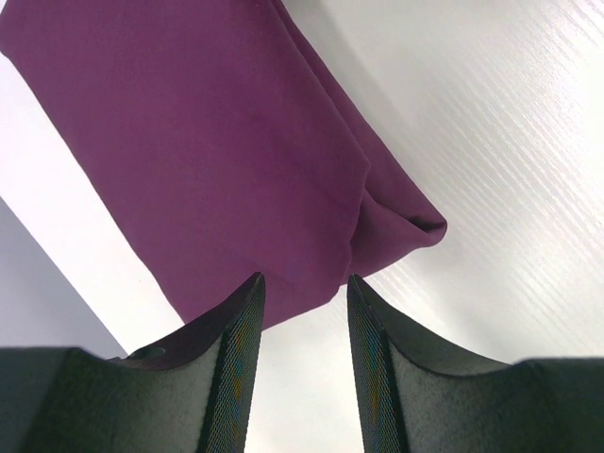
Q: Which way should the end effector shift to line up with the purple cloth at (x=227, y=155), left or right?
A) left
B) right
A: A
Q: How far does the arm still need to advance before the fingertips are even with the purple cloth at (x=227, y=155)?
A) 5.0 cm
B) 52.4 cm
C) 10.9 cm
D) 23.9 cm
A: C
